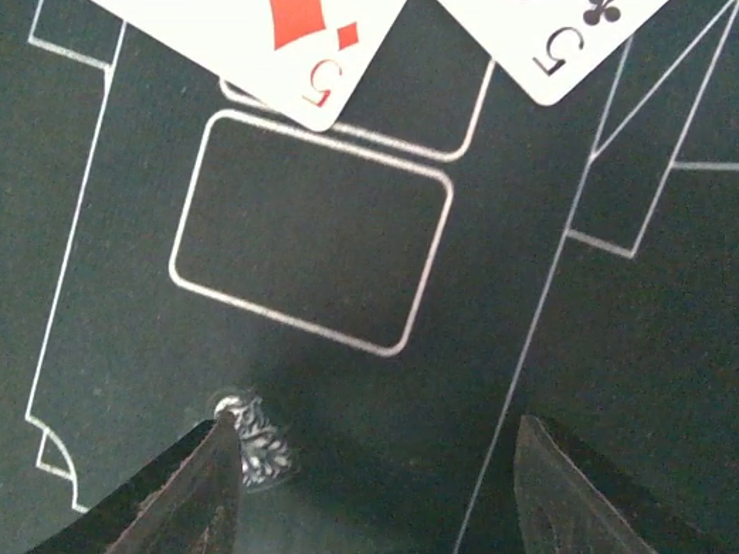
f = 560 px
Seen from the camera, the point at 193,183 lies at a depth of 10.0 cm.
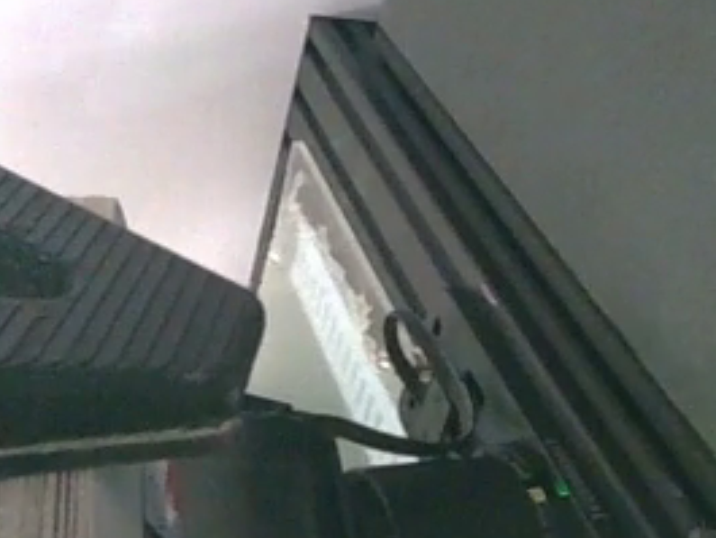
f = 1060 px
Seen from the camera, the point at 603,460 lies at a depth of 31.5 cm.
